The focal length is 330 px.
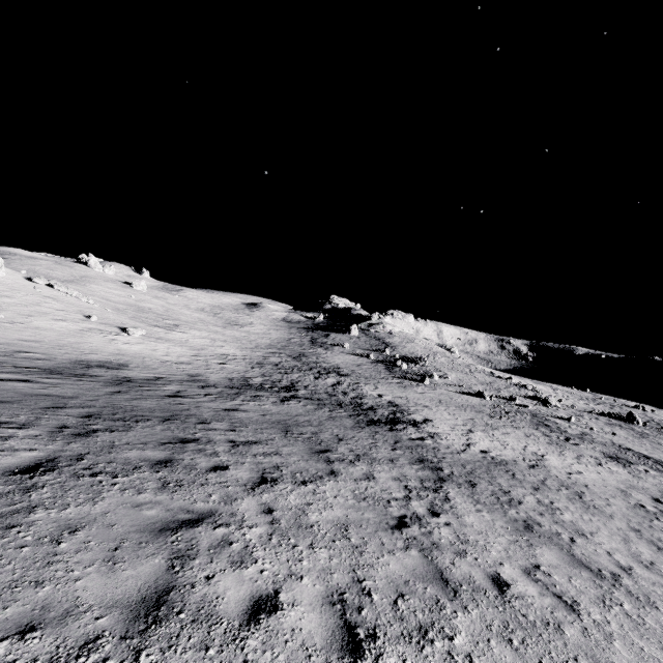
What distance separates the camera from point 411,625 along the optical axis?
13.5 feet

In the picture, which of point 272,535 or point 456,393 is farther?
point 456,393

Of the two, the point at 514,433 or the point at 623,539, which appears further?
the point at 514,433

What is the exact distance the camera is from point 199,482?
21.7 ft

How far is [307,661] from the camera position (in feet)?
10.7

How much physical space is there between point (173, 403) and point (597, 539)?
47.7ft

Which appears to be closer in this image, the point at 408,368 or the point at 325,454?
the point at 325,454

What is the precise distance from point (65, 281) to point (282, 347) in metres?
35.7

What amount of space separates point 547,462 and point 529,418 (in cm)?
1816

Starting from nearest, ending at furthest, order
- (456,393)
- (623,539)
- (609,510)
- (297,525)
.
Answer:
(297,525) < (623,539) < (609,510) < (456,393)

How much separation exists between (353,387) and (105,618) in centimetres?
2926

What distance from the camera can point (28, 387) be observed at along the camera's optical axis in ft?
37.5

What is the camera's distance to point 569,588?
233 inches

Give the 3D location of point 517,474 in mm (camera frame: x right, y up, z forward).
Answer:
(7551, -5826, 13461)

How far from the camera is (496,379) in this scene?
62.5 meters

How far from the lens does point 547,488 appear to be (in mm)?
12453

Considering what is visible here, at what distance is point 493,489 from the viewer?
35.8ft

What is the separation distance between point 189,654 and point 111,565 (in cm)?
152

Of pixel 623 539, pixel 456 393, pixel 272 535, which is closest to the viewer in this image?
pixel 272 535

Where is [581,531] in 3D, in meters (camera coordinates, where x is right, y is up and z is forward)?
(6.71, -5.38, 8.89)

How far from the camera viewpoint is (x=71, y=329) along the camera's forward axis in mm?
27125

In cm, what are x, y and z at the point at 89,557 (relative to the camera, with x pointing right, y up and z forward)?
(-284, -266, 389)

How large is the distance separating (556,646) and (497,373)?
3014 inches
